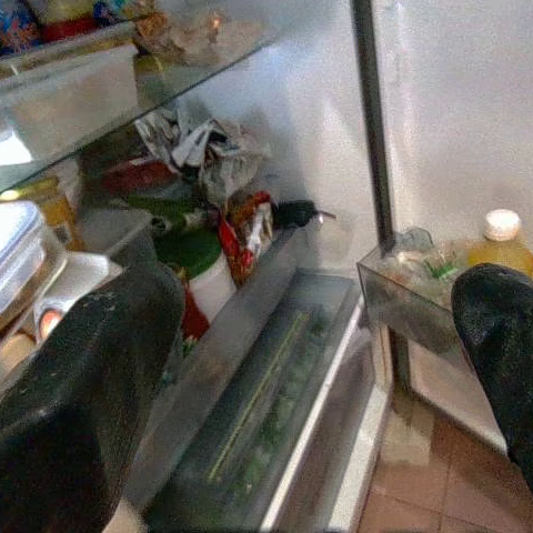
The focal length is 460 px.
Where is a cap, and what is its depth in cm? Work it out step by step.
Location: (503, 222)
Edge pixels: (485, 224), (521, 224)
Span in the image = 521 - 485 = 36 px
Actual span ≈ 3.0 cm
Distance = focal length × actual span / span in the image = 460 × 3.0 / 36 = 38.3 cm
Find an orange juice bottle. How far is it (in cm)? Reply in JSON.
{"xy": [501, 249], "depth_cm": 41.2}
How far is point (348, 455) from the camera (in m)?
0.78
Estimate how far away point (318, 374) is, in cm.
62.7
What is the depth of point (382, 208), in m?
0.65
